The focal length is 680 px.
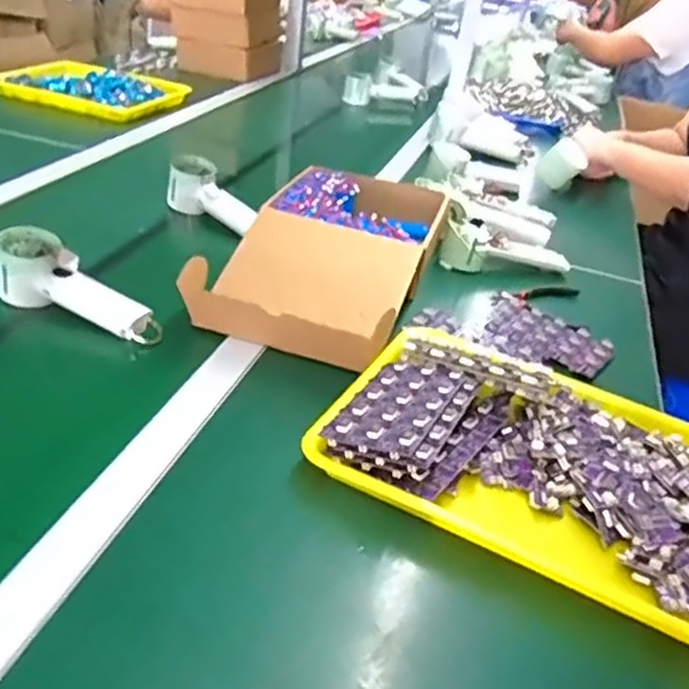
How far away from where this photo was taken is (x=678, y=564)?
0.491m

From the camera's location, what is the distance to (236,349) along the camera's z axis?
67.9 centimetres

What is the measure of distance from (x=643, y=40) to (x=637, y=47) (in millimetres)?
45

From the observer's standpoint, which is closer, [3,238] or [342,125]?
[3,238]

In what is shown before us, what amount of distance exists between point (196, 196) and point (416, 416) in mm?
544

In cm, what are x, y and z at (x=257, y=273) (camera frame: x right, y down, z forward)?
(-10.0, -8.1, 78.2)

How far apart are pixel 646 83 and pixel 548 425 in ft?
6.508

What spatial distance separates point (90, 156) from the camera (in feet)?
4.116

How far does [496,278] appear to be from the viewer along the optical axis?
930mm

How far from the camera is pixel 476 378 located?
603mm

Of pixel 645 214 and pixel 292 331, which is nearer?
pixel 292 331

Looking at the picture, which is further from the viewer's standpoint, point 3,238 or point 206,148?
point 206,148

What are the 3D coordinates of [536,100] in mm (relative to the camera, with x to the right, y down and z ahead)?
(466, -592, 1672)

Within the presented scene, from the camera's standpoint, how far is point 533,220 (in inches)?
39.47

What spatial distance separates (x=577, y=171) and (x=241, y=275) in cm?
73.8

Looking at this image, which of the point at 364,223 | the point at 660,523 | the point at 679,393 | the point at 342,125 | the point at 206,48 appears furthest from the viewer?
the point at 342,125

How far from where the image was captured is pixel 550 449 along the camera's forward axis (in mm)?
575

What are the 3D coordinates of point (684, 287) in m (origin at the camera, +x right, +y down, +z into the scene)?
(0.588, -0.097, 1.188)

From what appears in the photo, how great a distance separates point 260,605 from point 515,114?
1.378m

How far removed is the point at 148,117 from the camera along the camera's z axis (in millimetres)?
1334

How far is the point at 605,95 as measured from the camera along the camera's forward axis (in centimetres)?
186.7

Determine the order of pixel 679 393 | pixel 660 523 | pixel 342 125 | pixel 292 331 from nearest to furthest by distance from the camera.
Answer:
pixel 660 523 < pixel 292 331 < pixel 679 393 < pixel 342 125

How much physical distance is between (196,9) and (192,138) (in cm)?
38.2
